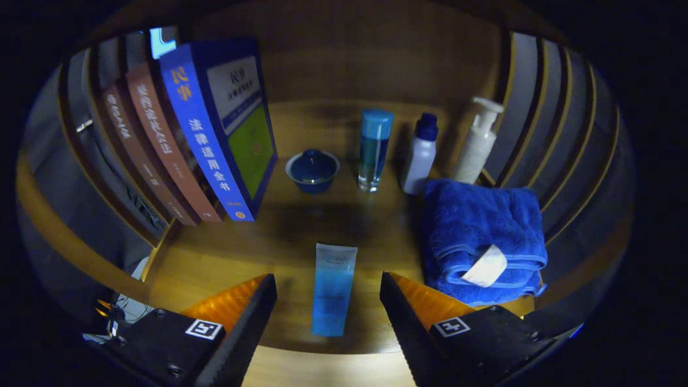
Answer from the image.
Prompt: How far are the blue tube near (333, 290) and the blue bowl near (312, 170) from each other?
Response: approx 174 mm

Prompt: What depth would a depth sensor at the camera report for the surface at (315, 145)?
Response: Approximately 340 mm.

Prompt: Camera distance of the wooden countertop near (232, 258)?
Response: That's 227 mm.

Prompt: depth of the blue tube near (333, 290)
Response: That's 206 mm.

Prompt: the camera and the blue bowl near (312, 170) more than 700 mm apart?
Response: no

Prompt: Estimate how far from the lens the pump bottle near (478, 141) is.
Response: Approximately 234 mm.

Prompt: How far away does the folded blue towel near (481, 239) sit from the point where this was shot?
Response: 169 mm, roughly.

